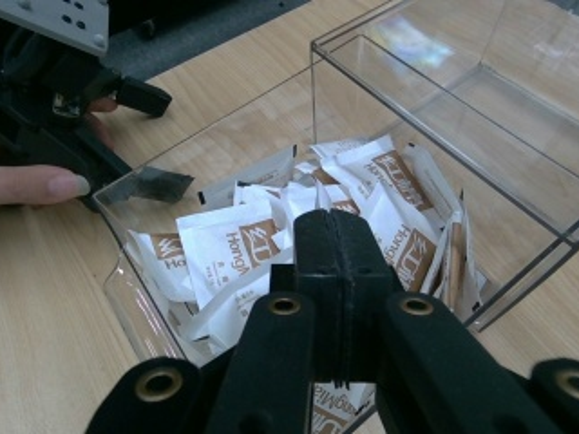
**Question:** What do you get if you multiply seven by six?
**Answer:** Seven times six is forty-two.

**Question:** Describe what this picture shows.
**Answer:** A black gripper reaches over a clear plastic box of white and brown packets on a wooden surface, with part of a person's hand and another black device at the left.

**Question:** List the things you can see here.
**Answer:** There are small paper packets, a clear plastic container, black gripper parts, a person's fingers and a wooden tabletop.

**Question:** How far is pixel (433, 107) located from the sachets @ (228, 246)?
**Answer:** 12 cm

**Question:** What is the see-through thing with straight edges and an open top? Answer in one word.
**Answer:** Box

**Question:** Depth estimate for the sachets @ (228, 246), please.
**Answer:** 20 cm

